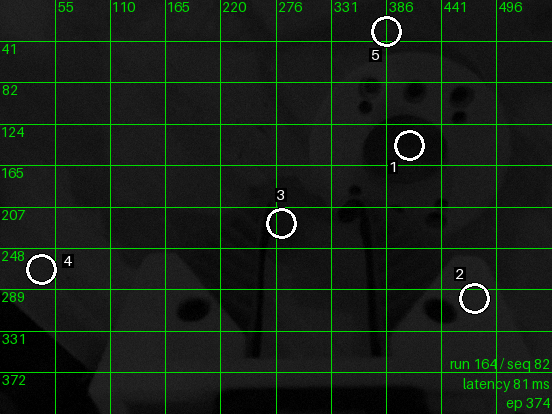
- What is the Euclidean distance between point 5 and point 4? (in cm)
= 27.2
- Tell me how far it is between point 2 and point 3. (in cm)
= 12.1
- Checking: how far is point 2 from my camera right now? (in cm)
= 13.7
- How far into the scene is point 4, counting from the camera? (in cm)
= 30.4
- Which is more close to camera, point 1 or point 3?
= point 1
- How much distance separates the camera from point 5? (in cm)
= 19.0
